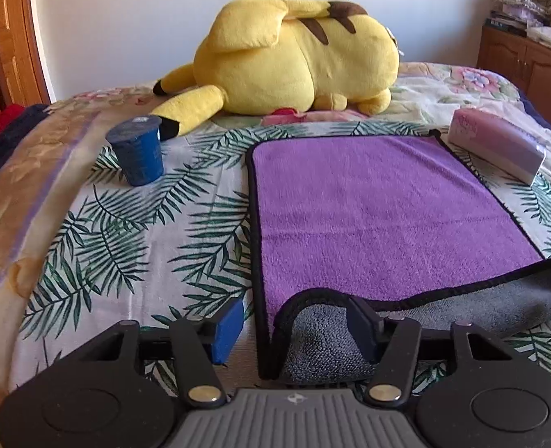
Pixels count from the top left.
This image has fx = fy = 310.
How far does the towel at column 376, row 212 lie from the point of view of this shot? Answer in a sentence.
The depth is 0.264 meters.

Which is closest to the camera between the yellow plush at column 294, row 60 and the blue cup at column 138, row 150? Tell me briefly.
the blue cup

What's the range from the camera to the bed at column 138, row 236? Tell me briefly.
Estimated at 0.255 meters.

